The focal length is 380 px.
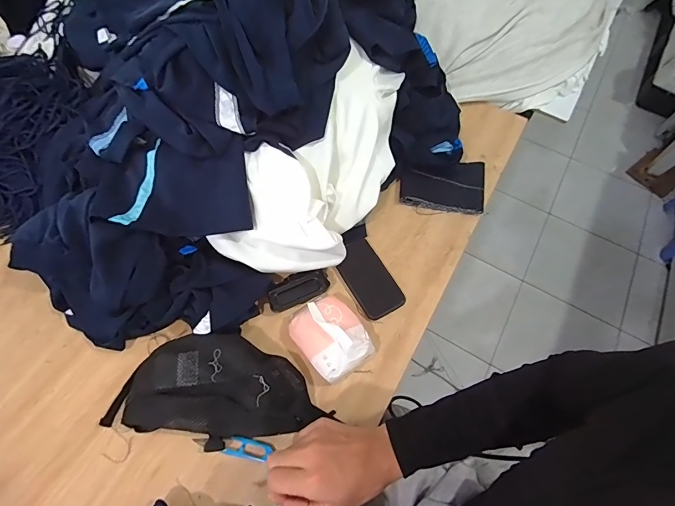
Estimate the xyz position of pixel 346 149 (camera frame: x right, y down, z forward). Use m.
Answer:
(0.016, -0.182, 0.668)

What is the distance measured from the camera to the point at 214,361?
0.549 m

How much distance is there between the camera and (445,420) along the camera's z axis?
44.8cm

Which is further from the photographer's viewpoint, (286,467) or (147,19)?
(147,19)

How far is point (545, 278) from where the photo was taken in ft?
5.231

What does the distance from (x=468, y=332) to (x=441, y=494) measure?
3.457 feet

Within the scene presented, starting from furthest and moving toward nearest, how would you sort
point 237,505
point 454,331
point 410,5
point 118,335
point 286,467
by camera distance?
1. point 454,331
2. point 410,5
3. point 118,335
4. point 237,505
5. point 286,467

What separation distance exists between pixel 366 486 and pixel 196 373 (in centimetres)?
29.4

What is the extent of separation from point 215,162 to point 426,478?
0.572m

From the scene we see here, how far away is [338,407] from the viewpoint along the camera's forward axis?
591 mm

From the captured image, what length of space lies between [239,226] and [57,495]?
45.2 cm

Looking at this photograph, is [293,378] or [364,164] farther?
[364,164]

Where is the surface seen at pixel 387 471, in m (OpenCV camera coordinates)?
(0.055, 0.242, 0.418)

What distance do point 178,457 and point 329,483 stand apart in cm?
28.2

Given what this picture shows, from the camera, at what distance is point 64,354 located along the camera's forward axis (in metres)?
0.617

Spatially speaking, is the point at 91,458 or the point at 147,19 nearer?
the point at 91,458

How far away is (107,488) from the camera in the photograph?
20.89 inches

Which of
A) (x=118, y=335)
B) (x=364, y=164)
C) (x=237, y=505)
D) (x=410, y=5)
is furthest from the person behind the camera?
(x=410, y=5)

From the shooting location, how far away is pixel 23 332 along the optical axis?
633 millimetres

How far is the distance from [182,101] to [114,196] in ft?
0.581

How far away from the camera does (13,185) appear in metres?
0.730

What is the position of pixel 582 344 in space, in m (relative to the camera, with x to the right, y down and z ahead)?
(0.970, 0.360, 1.497)

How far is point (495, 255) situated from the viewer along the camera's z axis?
1.634 m
